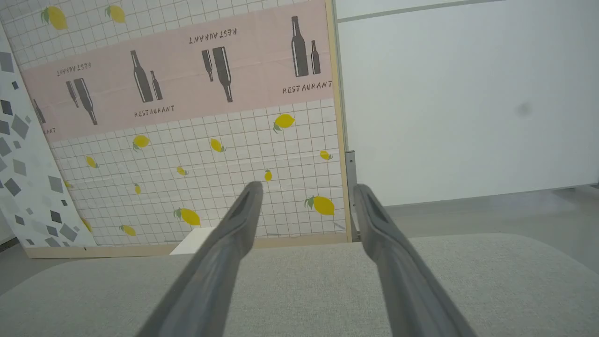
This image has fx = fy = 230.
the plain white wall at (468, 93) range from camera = 919 mm
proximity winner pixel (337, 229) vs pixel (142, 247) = pixel (337, 229)
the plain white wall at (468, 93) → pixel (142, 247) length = 1595 mm
